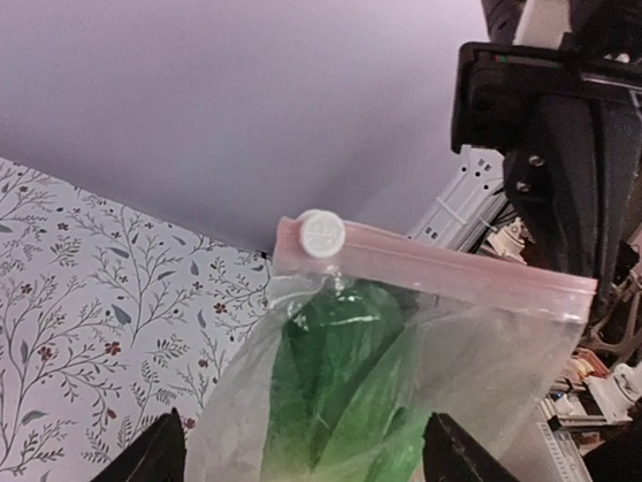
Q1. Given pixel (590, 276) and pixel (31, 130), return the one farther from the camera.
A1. pixel (31, 130)

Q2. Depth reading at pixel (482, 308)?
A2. ~117 mm

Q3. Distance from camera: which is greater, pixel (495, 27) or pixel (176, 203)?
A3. pixel (176, 203)

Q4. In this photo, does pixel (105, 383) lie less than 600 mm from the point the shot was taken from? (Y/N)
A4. Y

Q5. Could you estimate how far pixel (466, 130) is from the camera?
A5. ~157 mm

